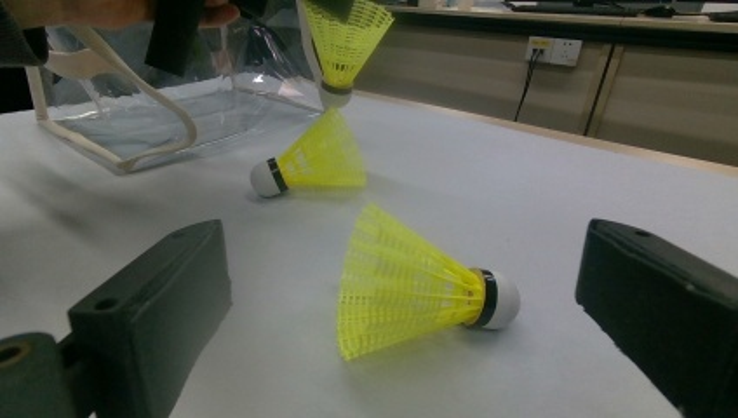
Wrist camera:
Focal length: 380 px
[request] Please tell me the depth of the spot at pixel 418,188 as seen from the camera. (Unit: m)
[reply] 0.301 meters
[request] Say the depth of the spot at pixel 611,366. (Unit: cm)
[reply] 16.1 centimeters
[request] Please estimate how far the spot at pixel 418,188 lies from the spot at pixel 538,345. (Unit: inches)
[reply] 6.2 inches
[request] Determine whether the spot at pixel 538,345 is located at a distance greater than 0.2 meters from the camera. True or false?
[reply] false
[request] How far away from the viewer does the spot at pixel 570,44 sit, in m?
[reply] 1.291 meters
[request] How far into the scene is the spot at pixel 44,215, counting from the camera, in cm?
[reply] 25.7 centimeters
